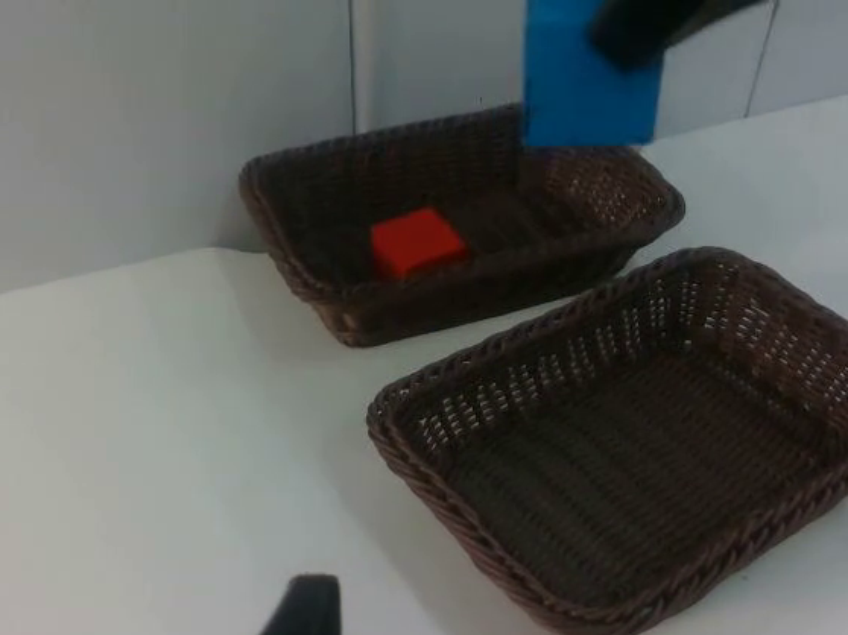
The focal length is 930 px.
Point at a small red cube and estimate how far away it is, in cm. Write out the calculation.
Position in the image: (417, 242)
Edge pixels: (374, 255), (453, 231)
Span in pixels = sqrt((453 - 374)**2 + (255 - 231)**2) = 83 px
True span ~ 5.6 cm
Depth = focal length * true span / span in pixels = 930 * 5.6 / 83 = 62.7 cm
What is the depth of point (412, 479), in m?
0.484
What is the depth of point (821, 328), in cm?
57.3
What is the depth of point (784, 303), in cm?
58.8
